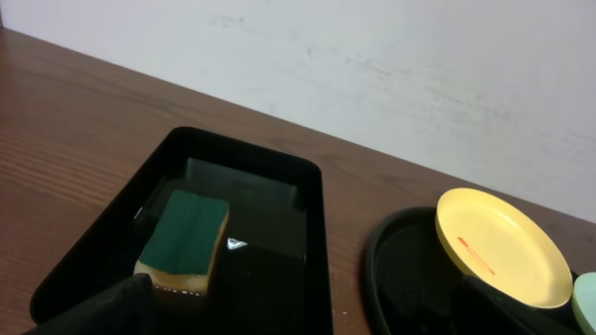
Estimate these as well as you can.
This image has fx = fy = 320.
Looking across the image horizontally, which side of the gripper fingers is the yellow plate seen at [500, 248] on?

right

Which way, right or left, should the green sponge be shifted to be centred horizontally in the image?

right

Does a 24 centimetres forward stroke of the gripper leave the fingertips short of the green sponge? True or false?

false

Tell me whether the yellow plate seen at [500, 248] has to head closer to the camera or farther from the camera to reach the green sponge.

closer

